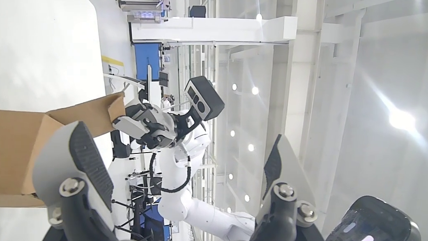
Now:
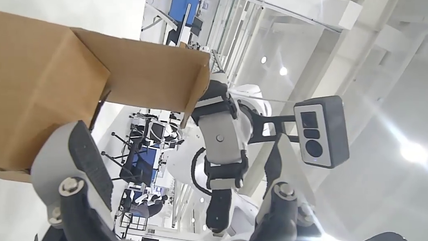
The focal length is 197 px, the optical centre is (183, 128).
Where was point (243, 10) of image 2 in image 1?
[201, 53]
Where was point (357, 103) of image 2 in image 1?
[330, 96]
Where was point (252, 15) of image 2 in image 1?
[209, 54]
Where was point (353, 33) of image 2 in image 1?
[299, 40]
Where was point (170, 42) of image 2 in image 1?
[144, 99]
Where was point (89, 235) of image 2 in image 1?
on the gripper
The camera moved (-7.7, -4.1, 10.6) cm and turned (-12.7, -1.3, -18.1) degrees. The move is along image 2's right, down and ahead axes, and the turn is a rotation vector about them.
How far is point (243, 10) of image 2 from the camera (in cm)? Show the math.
Same point in image 1: (201, 53)
Lens distortion: small
With the camera's turn undone = (201, 53) rotated by (12.7, 1.3, 18.1) degrees = (240, 10)
Parallax in x = 240 − 243 = -3 px, too small to triangulate
Depth ≈ 533.4 cm
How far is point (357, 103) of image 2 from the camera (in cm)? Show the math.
Same point in image 1: (330, 96)
Lens distortion: too large to triangulate
Depth ≈ 382.7 cm
